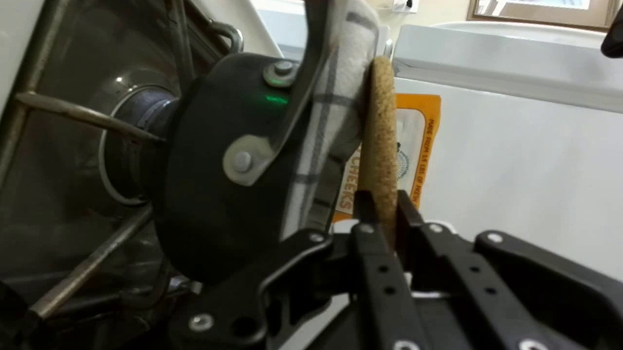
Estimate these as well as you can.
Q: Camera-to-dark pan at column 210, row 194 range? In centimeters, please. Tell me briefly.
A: That's 18.6 centimeters.
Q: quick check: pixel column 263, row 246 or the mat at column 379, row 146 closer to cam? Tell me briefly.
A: the mat at column 379, row 146
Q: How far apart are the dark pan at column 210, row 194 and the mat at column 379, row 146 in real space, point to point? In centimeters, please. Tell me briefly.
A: ~9.1 centimeters
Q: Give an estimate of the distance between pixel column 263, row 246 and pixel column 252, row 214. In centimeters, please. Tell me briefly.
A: I get 1.7 centimeters.
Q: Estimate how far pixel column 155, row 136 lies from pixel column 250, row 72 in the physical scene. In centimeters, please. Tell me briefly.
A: About 6.6 centimeters, straight-line.
